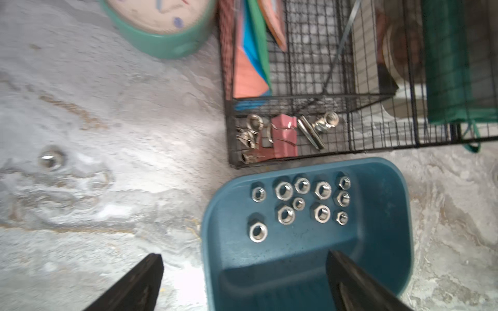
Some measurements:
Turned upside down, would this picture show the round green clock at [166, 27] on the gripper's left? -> no
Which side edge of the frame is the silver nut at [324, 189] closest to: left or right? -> right
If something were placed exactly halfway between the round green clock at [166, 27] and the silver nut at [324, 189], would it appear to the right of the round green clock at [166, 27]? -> yes
